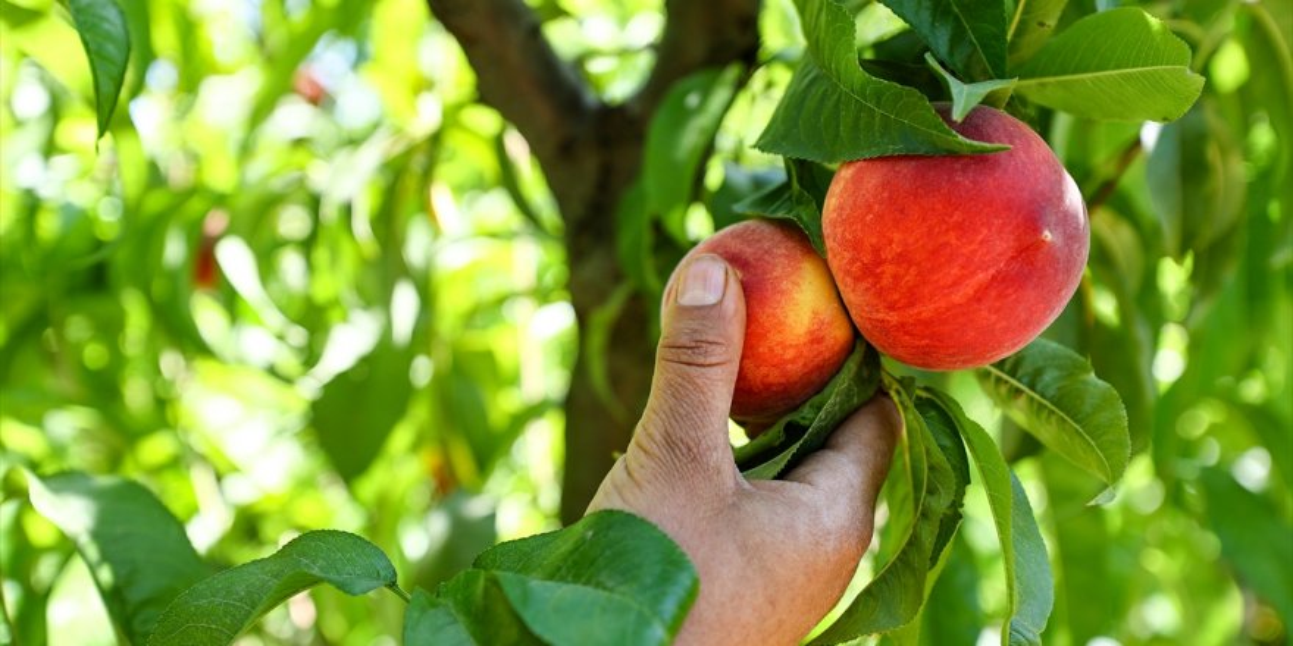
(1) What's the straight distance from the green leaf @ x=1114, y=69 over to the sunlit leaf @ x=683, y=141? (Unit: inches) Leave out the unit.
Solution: 8.3
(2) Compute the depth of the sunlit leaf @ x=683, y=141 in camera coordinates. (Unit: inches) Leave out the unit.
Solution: 28.0
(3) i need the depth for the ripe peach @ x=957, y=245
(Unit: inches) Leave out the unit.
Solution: 20.4
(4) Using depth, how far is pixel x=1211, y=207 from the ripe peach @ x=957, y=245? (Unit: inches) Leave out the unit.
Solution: 9.6
